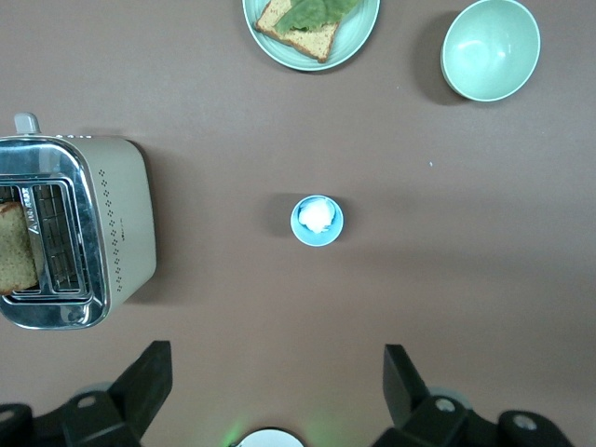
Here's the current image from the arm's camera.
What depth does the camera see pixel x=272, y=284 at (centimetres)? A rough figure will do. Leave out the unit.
65
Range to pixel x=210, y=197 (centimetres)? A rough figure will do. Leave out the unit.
61
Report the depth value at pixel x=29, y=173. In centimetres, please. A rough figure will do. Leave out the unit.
43
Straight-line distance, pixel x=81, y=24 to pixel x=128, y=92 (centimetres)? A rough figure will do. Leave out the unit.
12
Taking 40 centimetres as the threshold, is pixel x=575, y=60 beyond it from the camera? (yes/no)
yes
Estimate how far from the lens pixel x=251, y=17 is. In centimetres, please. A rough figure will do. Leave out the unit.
53
